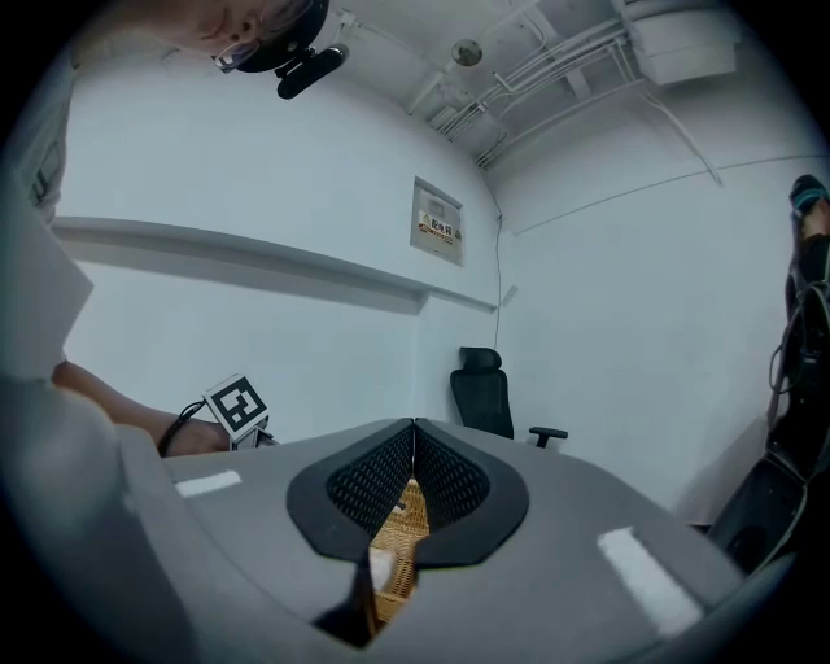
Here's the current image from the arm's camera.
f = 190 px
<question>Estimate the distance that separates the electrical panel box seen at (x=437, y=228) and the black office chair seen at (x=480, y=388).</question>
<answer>41.2 inches.</answer>
